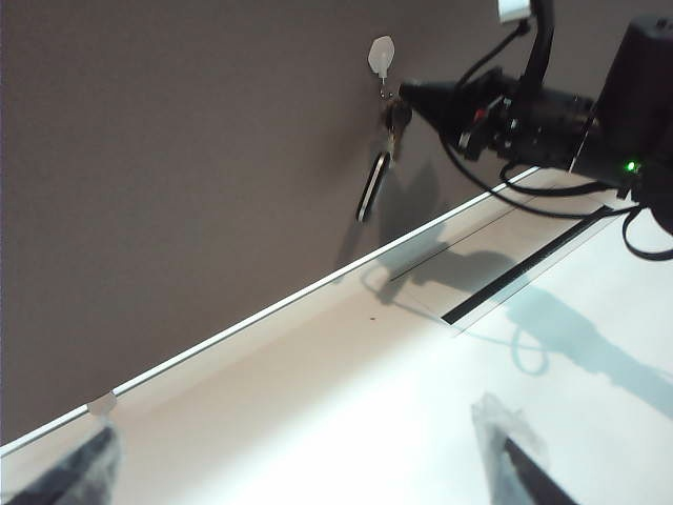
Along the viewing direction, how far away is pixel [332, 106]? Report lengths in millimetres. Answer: roughly 425 millimetres
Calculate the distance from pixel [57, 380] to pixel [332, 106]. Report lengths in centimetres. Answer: roughly 31.7 centimetres
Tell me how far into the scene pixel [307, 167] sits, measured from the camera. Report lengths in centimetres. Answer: roughly 44.1 centimetres
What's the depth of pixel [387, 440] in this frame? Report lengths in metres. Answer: roughly 0.405 metres
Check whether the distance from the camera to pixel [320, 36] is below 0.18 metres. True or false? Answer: false
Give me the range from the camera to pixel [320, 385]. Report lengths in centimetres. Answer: roughly 44.8 centimetres
